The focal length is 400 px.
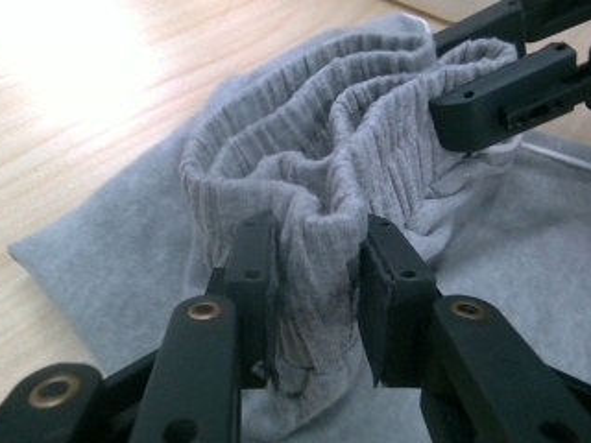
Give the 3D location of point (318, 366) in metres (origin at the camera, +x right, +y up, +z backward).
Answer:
(0.005, -0.035, -0.098)

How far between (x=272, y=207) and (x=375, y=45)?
0.251ft

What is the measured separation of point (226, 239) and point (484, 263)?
0.417ft

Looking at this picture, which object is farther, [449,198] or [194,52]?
[194,52]

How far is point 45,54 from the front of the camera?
0.716ft

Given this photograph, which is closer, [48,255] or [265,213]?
[265,213]

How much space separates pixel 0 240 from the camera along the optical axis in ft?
0.517

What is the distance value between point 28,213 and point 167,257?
68 millimetres

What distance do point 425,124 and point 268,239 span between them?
72 millimetres

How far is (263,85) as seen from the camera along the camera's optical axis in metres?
0.132

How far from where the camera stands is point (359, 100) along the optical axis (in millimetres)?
124

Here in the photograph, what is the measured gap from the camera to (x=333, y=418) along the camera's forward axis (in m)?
0.127

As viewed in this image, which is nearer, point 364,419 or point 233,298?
point 233,298

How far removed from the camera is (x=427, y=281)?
2.93 inches

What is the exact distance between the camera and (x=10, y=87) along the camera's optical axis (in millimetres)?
201

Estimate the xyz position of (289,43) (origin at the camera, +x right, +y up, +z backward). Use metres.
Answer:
(-0.004, 0.115, -0.257)

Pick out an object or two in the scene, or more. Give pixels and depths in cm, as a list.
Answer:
- ribbed elastic waistband (346, 139): 10.6 cm

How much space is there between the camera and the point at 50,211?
6.62 inches
